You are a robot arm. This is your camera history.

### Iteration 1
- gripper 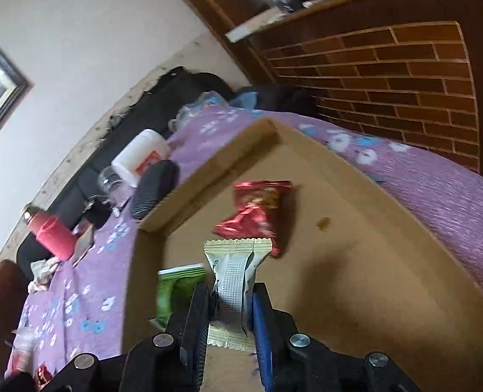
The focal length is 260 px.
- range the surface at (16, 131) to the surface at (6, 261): 1.01 m.
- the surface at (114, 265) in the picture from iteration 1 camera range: 0.36 m.

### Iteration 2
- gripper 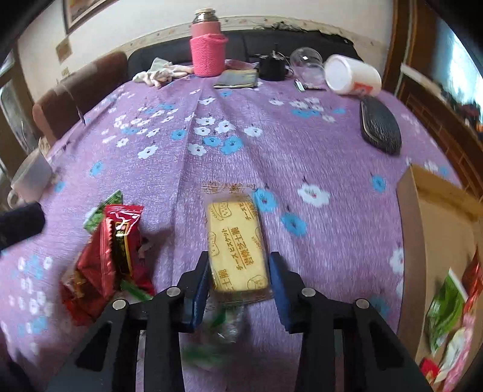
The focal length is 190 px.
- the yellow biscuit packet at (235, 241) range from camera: 0.12 m.

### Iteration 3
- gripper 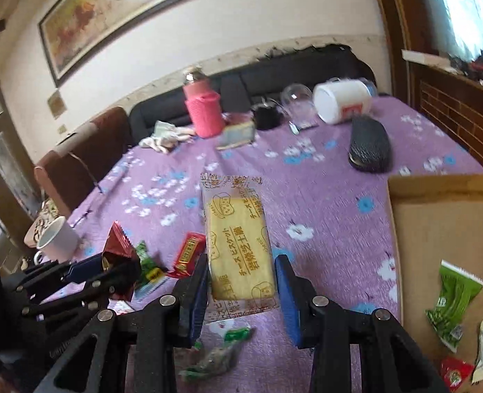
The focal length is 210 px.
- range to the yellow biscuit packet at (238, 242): 0.12 m.
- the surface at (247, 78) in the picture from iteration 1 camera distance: 1.58 m.

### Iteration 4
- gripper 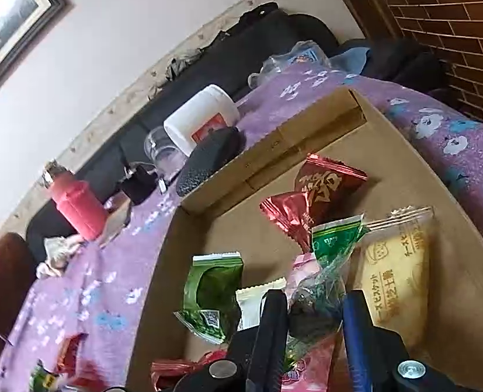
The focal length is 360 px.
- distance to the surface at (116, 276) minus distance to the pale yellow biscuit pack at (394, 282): 0.30 m.
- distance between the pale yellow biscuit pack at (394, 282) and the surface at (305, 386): 0.06 m.
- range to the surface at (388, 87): 0.35 m.

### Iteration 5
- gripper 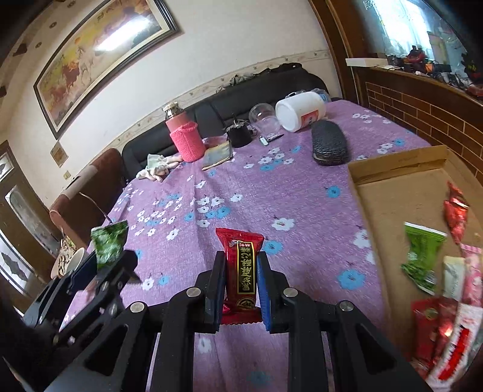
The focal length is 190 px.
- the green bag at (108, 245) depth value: 0.14 m.
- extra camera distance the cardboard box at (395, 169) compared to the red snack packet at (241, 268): 0.07 m.
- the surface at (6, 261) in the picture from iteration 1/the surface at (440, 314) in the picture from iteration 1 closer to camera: The surface at (440, 314) in the picture from iteration 1.
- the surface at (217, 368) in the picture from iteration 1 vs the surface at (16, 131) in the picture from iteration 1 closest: The surface at (217, 368) in the picture from iteration 1.
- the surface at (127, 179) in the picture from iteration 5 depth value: 1.53 m.
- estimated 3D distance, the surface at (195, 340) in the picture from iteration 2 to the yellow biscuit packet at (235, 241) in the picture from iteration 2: 0.07 m.
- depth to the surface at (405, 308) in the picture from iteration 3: 0.12 m.
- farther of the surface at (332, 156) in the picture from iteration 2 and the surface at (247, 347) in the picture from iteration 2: The surface at (332, 156) in the picture from iteration 2.
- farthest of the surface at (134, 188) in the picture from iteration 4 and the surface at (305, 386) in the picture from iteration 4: The surface at (134, 188) in the picture from iteration 4.
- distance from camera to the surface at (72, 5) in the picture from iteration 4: 1.53 m.
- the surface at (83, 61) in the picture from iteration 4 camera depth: 1.66 m.
